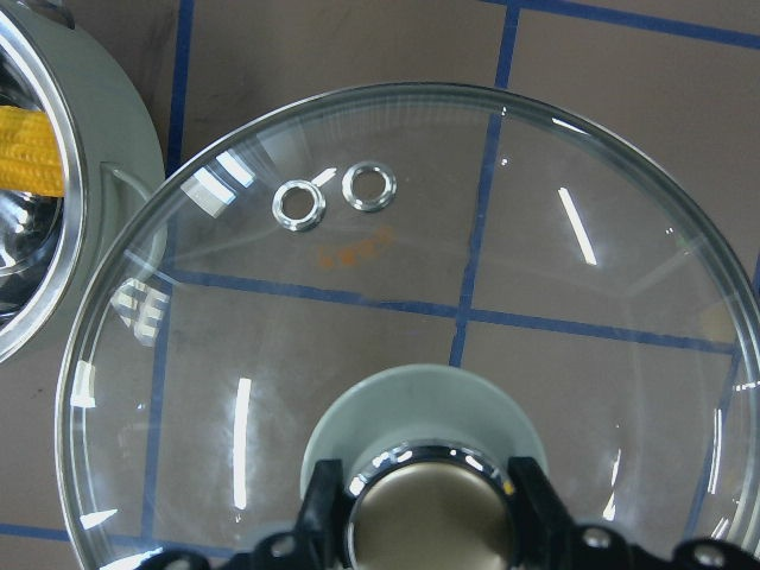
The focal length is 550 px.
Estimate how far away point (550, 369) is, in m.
0.430
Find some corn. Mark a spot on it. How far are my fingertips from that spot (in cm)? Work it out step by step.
Where the fingertips would meet: pixel (424, 487), depth ≈ 16.0 cm
Corn: pixel (30, 159), depth ≈ 31.8 cm
Ahead = object depth - fingertip depth = 31.8 - 16.0 = 15.8 cm
Right of the fingertips ≈ -21.9 cm
Down from the fingertips ≈ -13.1 cm
Distance = sqrt(ahead^2 + right^2 + down^2) = sqrt(15.8^2 + (-21.9)^2 + (-13.1)^2) = 30.0 cm
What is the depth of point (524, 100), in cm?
17.6
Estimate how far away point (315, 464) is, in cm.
15.1
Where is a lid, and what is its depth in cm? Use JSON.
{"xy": [500, 293], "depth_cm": 42.3}
